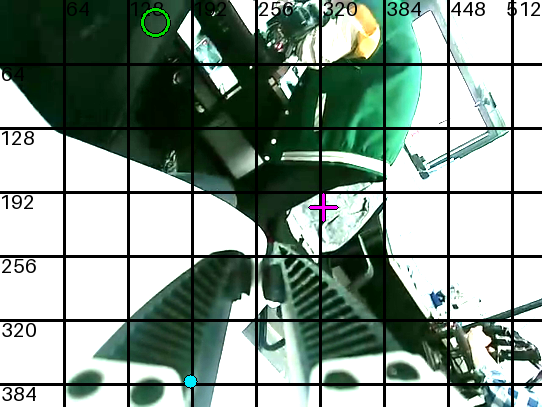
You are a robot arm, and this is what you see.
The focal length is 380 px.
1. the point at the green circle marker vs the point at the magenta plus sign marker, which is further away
In this photo, of the point at the green circle marker and the point at the magenta plus sign marker, the more distant one is the point at the magenta plus sign marker.
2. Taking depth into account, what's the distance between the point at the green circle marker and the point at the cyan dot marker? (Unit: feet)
A straight line from the point at the green circle marker to the point at the cyan dot marker would be 1.2 ft long.
